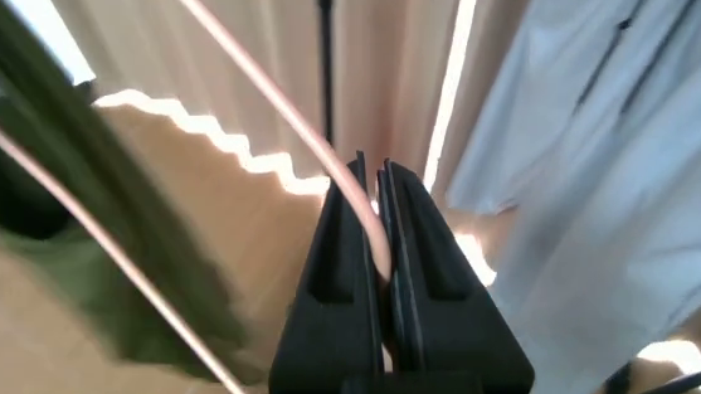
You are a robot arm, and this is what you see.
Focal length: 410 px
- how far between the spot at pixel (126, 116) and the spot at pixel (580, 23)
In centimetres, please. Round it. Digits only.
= 144
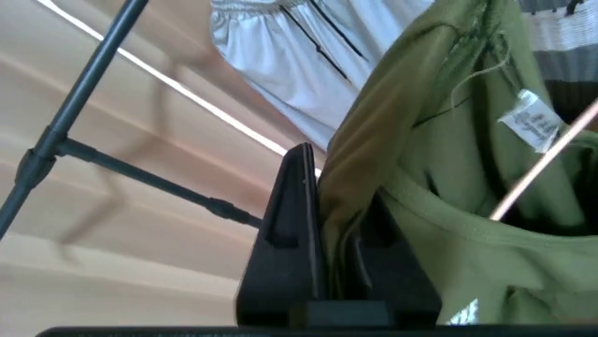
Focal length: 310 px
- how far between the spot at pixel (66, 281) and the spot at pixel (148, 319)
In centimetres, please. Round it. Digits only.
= 24
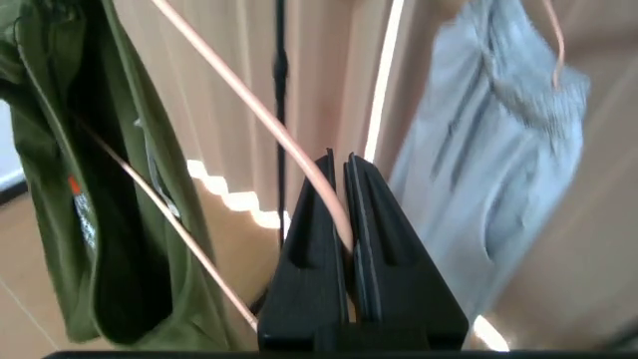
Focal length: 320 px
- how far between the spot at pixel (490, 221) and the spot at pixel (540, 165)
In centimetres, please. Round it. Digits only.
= 8
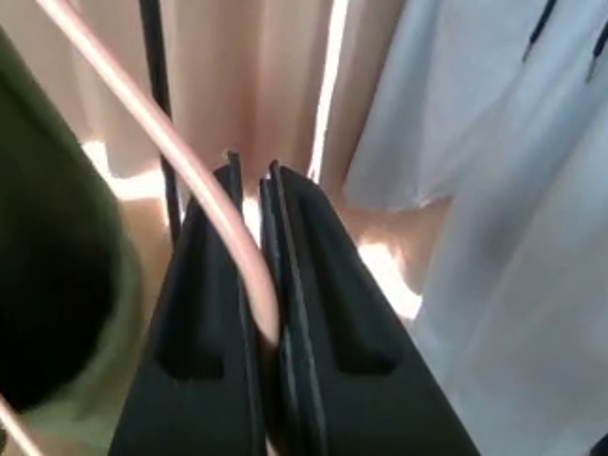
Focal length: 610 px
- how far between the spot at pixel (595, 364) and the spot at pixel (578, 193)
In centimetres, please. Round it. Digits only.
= 12
